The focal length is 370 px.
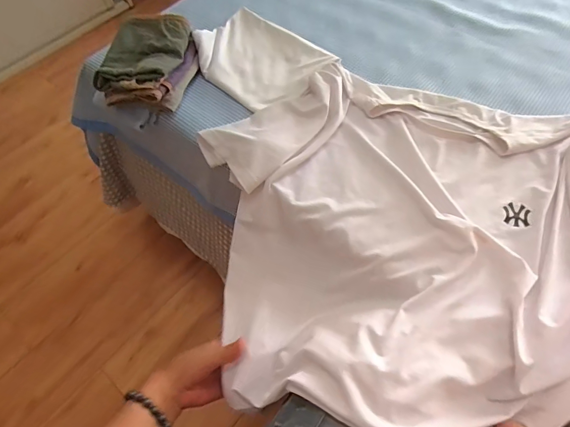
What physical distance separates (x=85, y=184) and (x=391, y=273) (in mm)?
968

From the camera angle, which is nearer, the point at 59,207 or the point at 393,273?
the point at 393,273

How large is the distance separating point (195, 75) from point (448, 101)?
1.301 feet

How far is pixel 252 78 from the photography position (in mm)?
606

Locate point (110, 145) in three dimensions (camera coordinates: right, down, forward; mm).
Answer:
(-352, -137, 761)

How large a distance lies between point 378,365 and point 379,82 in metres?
0.43

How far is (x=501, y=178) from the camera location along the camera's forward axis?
0.51 m

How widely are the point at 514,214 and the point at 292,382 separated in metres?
0.34

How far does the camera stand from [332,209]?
19.35 inches

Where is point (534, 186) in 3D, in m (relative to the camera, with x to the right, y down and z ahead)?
(0.323, -0.035, 0.484)

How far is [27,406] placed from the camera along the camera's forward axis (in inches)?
33.19

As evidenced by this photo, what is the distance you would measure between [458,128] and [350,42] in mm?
247

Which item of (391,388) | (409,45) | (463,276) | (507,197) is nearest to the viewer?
(391,388)

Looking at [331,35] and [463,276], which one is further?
[331,35]

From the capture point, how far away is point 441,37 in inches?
25.53

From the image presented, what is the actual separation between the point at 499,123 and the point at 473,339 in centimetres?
31.7

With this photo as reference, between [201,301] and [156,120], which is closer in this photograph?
[156,120]

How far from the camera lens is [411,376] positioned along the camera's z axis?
37.8cm

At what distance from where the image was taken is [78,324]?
93.7cm

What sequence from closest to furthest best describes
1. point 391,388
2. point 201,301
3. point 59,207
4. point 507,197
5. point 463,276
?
1. point 391,388
2. point 463,276
3. point 507,197
4. point 201,301
5. point 59,207

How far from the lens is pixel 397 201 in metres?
0.48

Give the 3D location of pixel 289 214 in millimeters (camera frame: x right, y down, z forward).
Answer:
(6, 1, 501)

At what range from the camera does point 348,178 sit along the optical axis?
515 millimetres
